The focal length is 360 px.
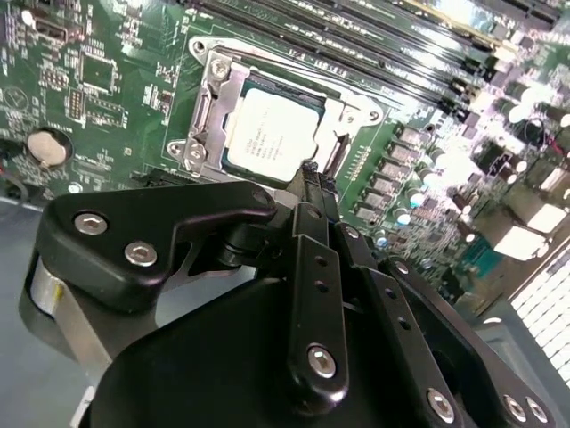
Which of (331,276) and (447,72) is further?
(447,72)

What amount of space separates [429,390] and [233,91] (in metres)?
0.15

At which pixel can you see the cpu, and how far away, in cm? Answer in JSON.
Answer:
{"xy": [270, 135], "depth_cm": 18.3}

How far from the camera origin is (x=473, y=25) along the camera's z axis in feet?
0.52

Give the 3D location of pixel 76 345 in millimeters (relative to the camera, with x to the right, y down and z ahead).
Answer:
(-41, 27, 70)

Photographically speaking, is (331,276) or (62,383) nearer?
(331,276)

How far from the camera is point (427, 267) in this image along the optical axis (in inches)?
9.42

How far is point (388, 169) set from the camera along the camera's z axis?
19.5cm

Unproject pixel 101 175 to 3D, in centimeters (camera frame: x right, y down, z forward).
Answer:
(-10.7, -2.2, 20.7)

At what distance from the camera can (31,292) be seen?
0.08 m

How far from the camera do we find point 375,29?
16.2cm

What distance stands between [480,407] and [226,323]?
6.1 cm

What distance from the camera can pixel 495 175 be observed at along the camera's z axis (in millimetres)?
192

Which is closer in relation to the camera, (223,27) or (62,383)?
(62,383)

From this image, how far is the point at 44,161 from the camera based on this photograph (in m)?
0.20

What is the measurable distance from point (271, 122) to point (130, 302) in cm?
13.0

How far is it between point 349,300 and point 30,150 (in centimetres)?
19.3

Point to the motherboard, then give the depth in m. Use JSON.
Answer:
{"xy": [107, 99], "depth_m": 0.183}

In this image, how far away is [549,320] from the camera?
0.18 m
